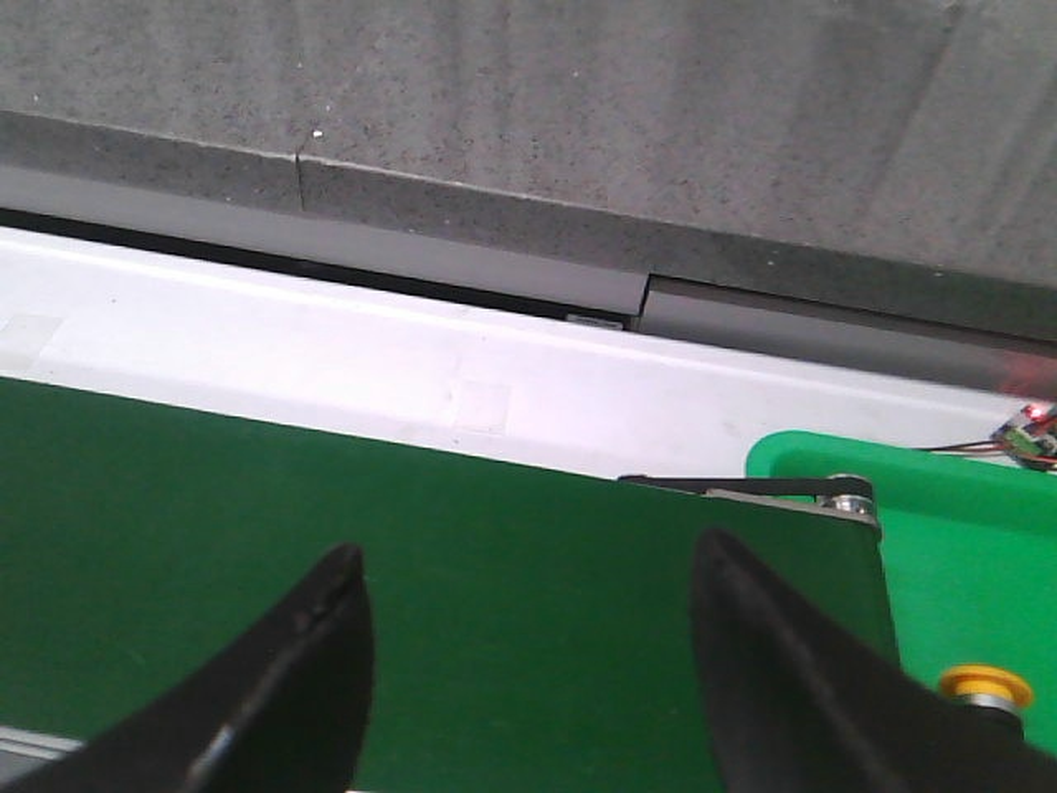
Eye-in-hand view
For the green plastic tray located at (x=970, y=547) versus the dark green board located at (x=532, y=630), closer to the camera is the dark green board.
